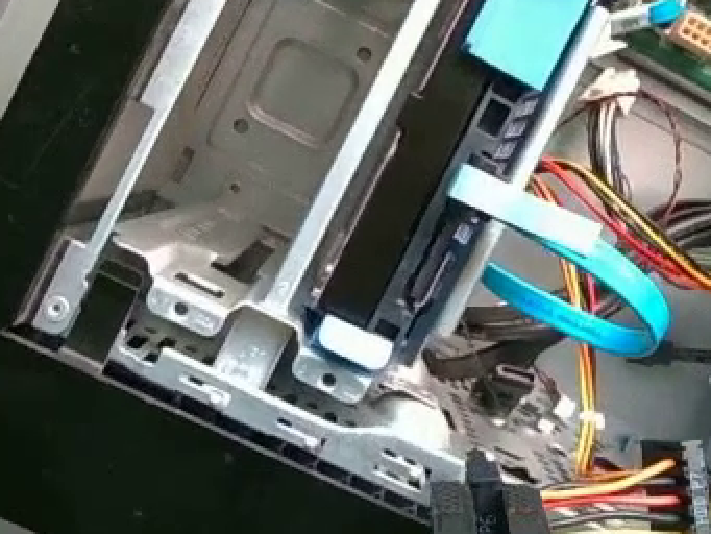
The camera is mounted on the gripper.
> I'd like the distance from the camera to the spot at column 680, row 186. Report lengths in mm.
It's 330mm away.
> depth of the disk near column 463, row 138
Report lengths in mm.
184mm from the camera.
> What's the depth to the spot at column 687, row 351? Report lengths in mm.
About 337mm from the camera.
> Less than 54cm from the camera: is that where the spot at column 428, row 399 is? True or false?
true
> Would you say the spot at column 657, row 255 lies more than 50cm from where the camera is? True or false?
false
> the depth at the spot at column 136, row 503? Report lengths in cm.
Looks like 17.5cm.
